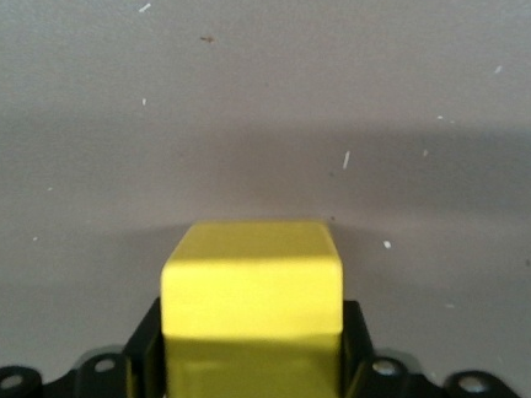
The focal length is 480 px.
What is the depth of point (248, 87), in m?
0.169
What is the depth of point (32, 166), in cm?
17.2
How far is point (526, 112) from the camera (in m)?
0.173
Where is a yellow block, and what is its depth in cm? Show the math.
Location: (252, 318)
Edge pixels: (161, 325), (342, 322)
Apparent size = √((342 - 161)² + (325 - 322)²) = 181 px
Physical size ≈ 5.0 cm
Distance from the camera = focal length × physical size / apparent size = 480 × 5.0 / 181 = 13.3 cm
